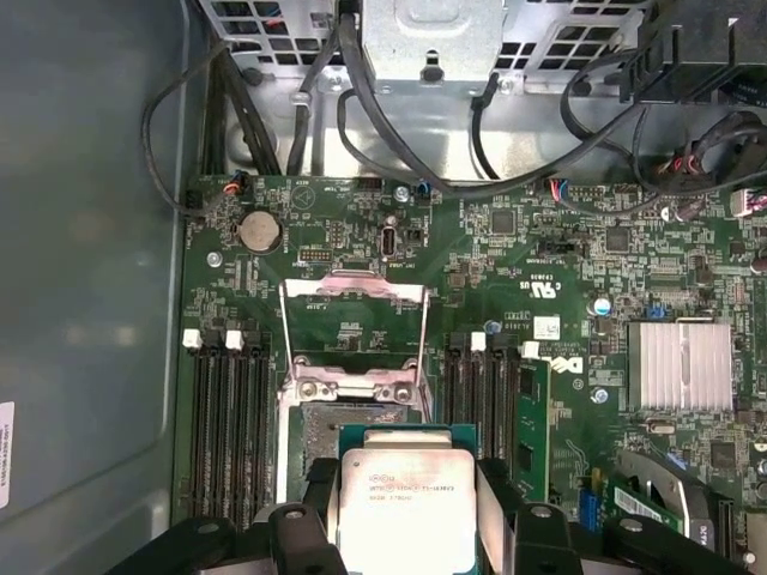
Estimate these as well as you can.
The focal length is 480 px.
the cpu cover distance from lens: 0.24 metres
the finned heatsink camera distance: 0.22 metres
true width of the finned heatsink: 0.05 metres
